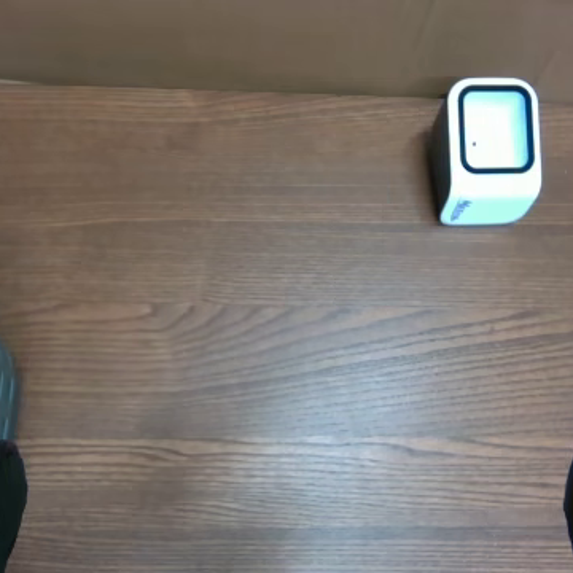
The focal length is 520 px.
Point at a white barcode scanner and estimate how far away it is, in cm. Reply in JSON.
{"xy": [484, 142], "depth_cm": 48.5}
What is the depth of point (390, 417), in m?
0.46
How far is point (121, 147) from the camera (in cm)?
54.4
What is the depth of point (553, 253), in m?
0.53
